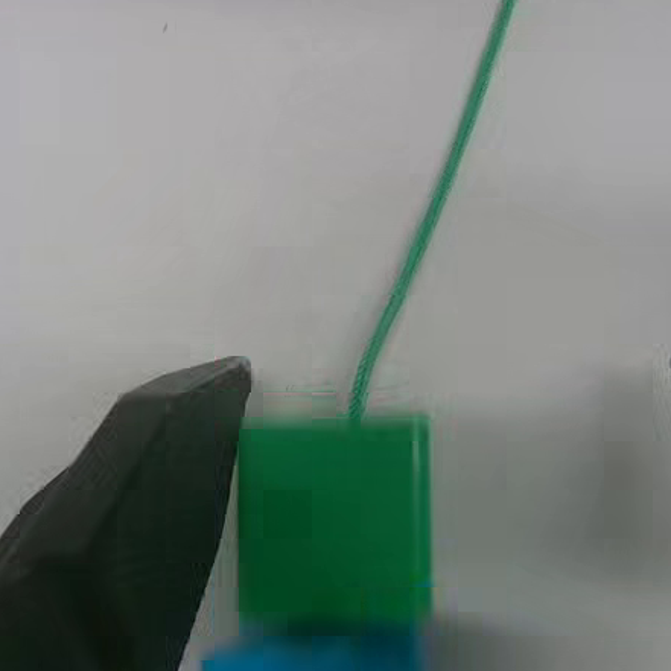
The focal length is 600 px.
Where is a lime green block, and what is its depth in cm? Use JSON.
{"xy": [333, 490], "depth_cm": 8.7}
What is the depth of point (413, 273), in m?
0.116
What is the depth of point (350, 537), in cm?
8.5
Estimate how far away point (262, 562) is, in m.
0.086
